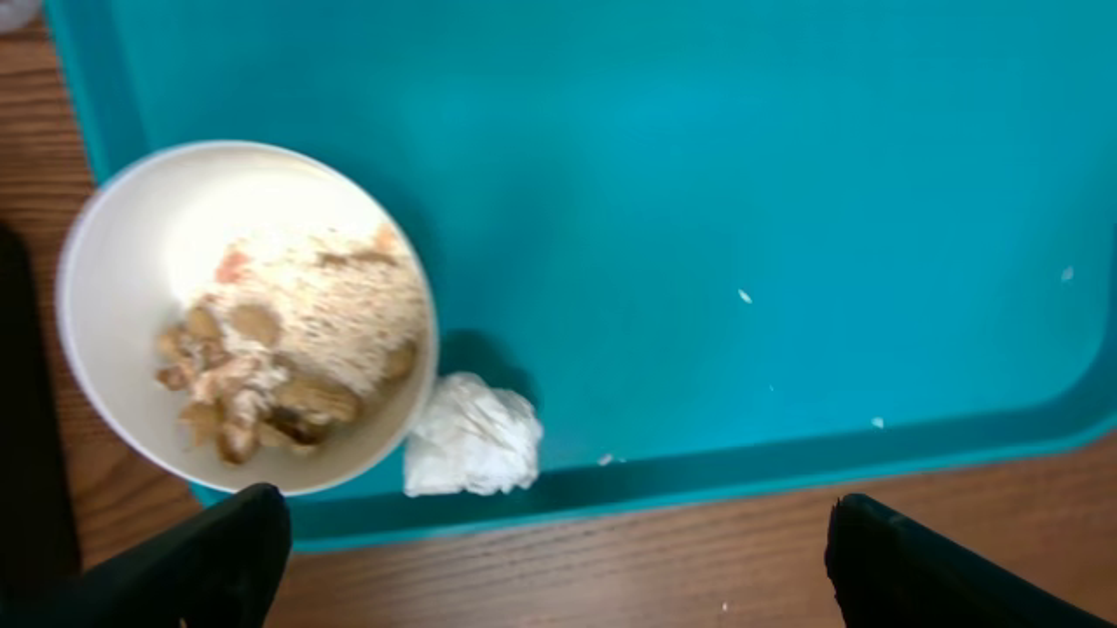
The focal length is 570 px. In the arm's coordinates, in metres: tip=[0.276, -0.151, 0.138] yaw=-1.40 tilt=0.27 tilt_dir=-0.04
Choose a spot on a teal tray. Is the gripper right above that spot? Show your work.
Teal tray: at (641, 159)
Spot straight below the gripper: (538, 331)
Gap right in the image ≈ 0.040 m
Gap up in the image ≈ 0.069 m
Image right, in the arm's axes = (cos(yaw), sin(yaw)) = (cos(-1.40), sin(-1.40)) = (0.170, -0.985)
Image up, in the arm's axes = (-sin(yaw), cos(yaw)) = (0.985, 0.170)
Move = gap right × image right + gap up × image up = 0.040 × (0.170, -0.985) + 0.069 × (0.985, 0.170) = (0.075, -0.028) m
Goal = tip + move = (0.276, -0.151) + (0.075, -0.028) = (0.351, -0.179) m
Length of the move = √(0.075² + (-0.028)²) = 0.080 m
Lined up (within 0.02 m)? 0.080 ≥ 0.02, so no
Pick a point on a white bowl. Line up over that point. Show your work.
White bowl: at (157, 225)
Spot straight below the gripper: (538, 331)
Gap right in the image ≈ -0.132 m
Gap up in the image ≈ 0.043 m
Image right, in the arm's axes = (cos(yaw), sin(yaw)) = (cos(-1.40), sin(-1.40)) = (0.170, -0.985)
Image up, in the arm's axes = (-sin(yaw), cos(yaw)) = (0.985, 0.170)
Move = gap right × image right + gap up × image up = -0.132 × (0.170, -0.985) + 0.043 × (0.985, 0.170) = (0.020, 0.137) m
Goal = tip + move = (0.276, -0.151) + (0.020, 0.137) = (0.296, -0.014) m
Length of the move = √(0.020² + 0.137²) = 0.138 m
Already lined up (within 0.02 m)? 0.138 ≥ 0.02, so no
